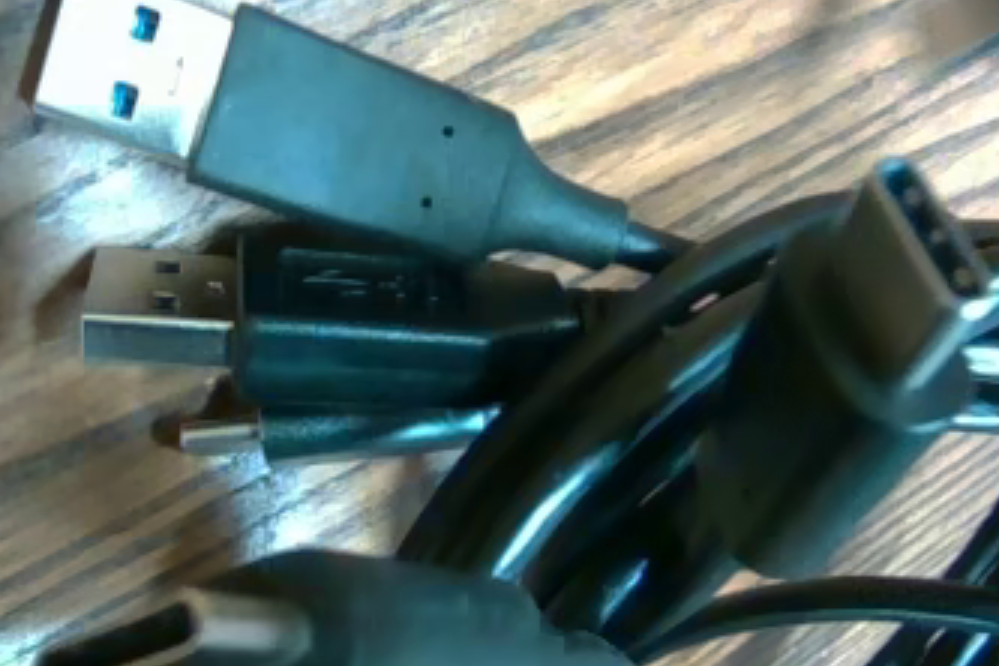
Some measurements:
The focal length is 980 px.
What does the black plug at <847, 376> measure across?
0.6 inches
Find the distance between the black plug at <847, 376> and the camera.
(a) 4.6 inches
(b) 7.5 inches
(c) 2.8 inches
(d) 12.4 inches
(c)
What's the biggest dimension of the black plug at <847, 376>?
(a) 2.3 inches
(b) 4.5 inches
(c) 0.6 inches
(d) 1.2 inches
(d)
